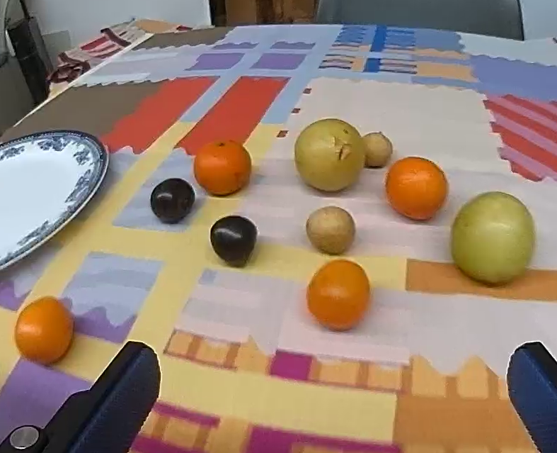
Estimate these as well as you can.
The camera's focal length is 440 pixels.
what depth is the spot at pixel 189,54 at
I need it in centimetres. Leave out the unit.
60
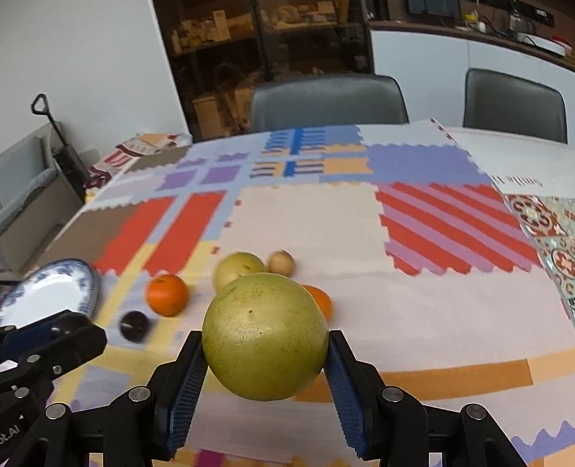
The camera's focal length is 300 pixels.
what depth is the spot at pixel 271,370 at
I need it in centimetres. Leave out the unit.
8
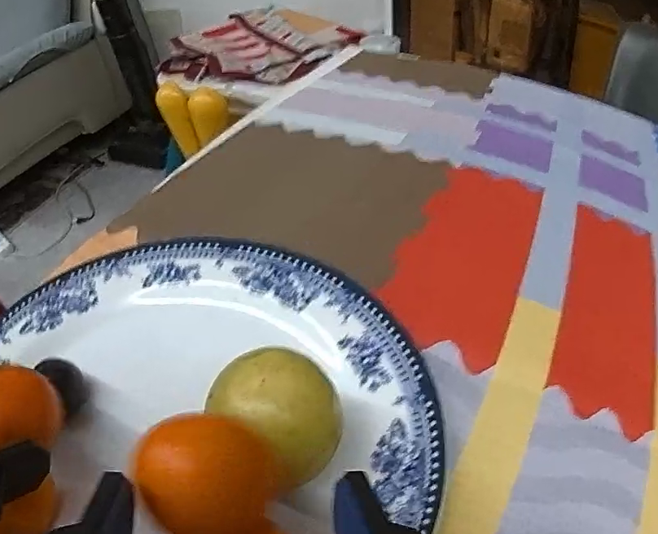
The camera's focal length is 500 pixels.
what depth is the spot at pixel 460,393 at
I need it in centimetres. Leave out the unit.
21
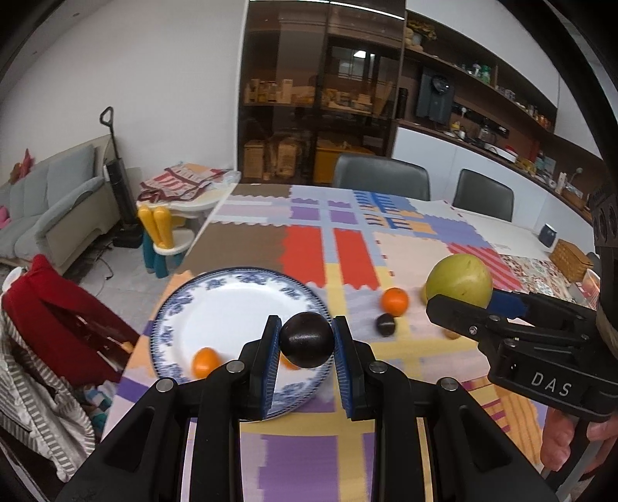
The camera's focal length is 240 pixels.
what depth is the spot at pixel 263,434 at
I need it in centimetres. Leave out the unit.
18
